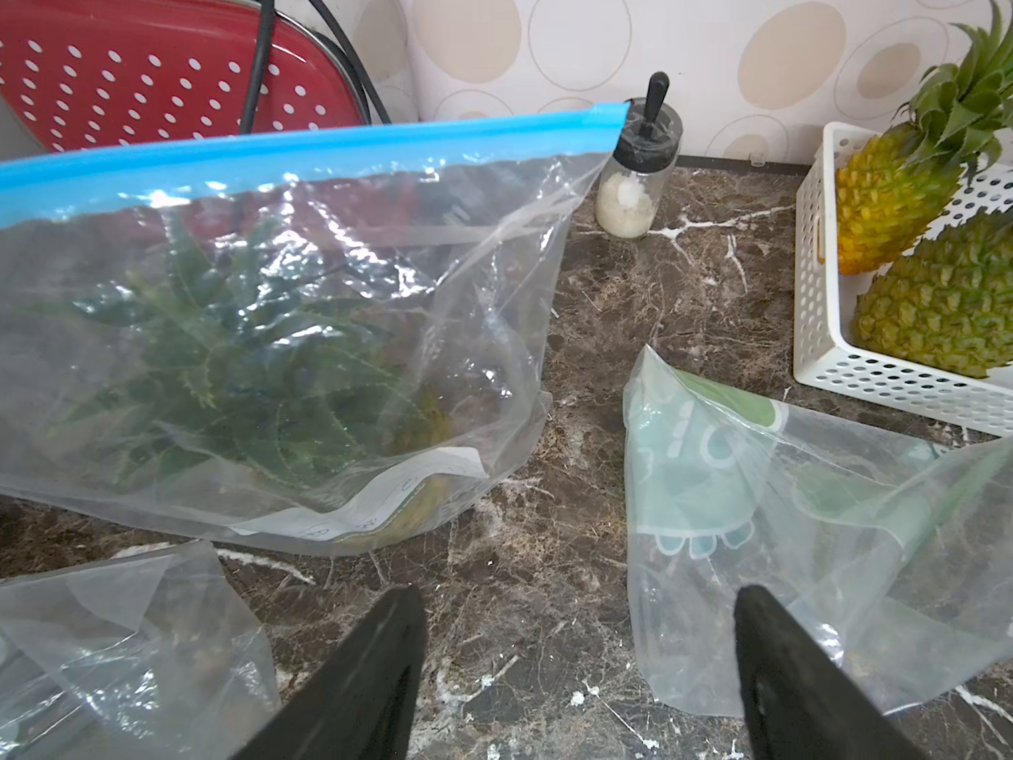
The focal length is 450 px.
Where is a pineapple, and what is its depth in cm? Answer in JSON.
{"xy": [898, 182], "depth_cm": 38.4}
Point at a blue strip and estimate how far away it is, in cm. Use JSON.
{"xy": [87, 182], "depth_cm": 9.5}
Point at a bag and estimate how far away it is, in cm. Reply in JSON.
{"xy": [243, 329], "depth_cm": 12.3}
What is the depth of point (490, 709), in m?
0.305
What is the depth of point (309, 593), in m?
0.322
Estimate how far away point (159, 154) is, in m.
0.097
